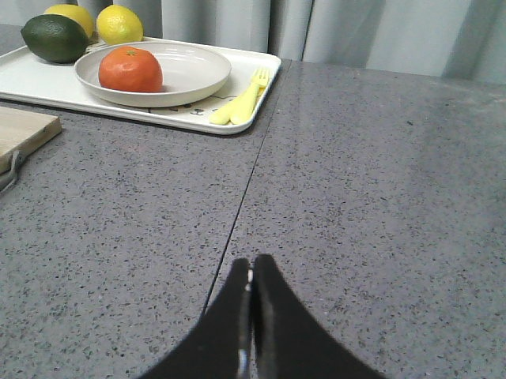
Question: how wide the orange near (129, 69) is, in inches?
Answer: Something like 2.7 in.

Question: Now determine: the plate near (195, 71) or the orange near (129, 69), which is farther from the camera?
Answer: The plate is further away.

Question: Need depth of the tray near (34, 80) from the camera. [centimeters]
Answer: I'd estimate 51.8 cm.

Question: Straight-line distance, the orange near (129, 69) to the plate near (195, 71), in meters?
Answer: 0.149 m

